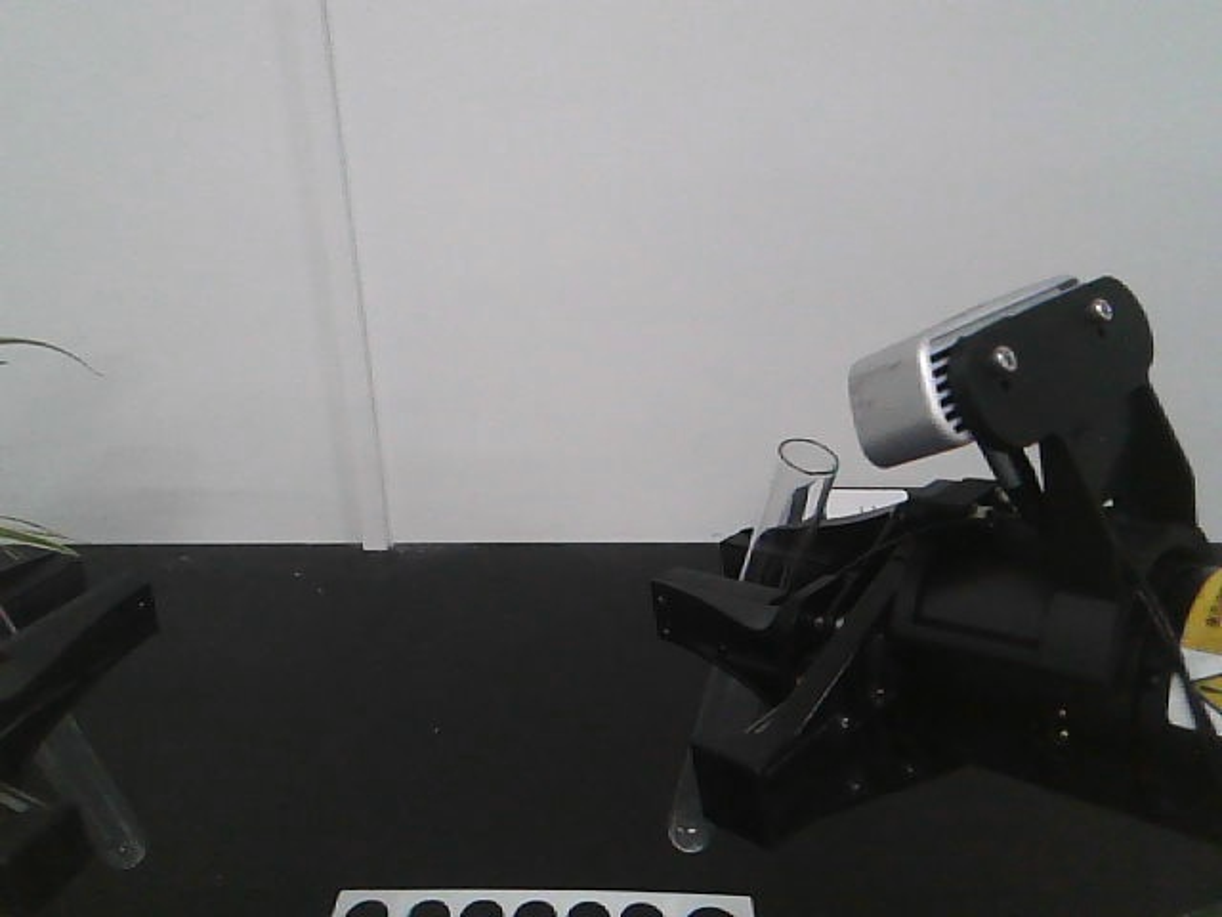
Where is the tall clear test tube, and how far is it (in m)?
(814, 463), 0.967 m
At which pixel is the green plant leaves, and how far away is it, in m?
(16, 533), 0.558 m
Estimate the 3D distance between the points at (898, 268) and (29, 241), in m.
0.81
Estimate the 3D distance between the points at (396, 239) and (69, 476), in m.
0.44
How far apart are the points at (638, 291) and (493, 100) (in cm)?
21.3
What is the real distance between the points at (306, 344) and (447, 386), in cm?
14.1
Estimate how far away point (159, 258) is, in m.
0.88
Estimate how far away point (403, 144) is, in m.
0.84
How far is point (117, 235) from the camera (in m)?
0.87
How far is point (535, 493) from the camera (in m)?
0.99
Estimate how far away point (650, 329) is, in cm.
91.1
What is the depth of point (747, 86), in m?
0.82
